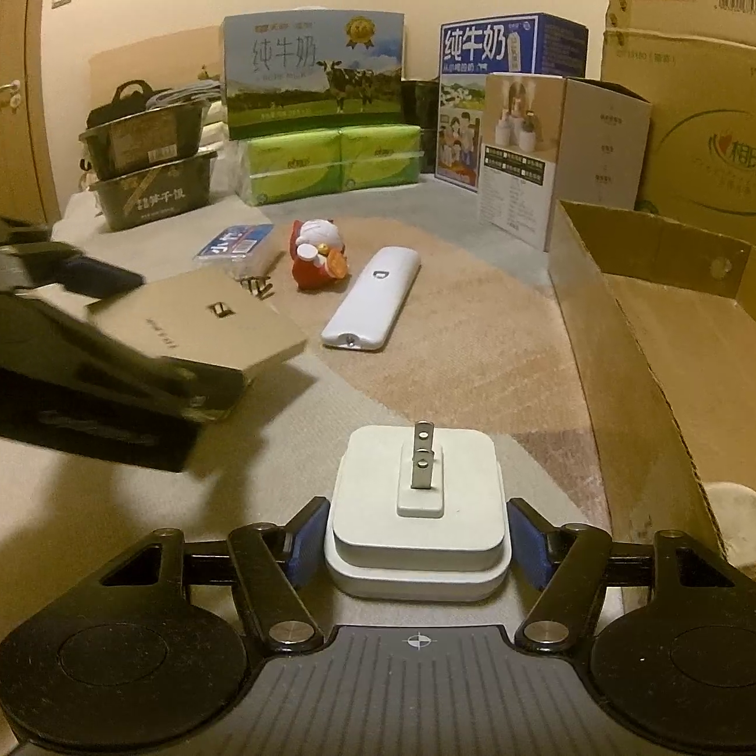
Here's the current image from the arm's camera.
[INFO] measured depth of the white plug adapter at (417, 526) (centimetres): 11.6
[INFO] measured depth of the cardboard tray at (715, 371) (centimetres): 25.1
[INFO] measured depth of the white remote at (362, 321) (centimetres): 26.0
[INFO] measured depth of the cardboard box at (579, 143) (centimetres): 33.5
[INFO] true distance the cardboard box at (579, 143) to the white plug adapter at (417, 526) (centimetres): 38.4
[INFO] 3D distance between the cardboard tray at (715, 371) and the white remote at (362, 321) (centimetres): 24.2
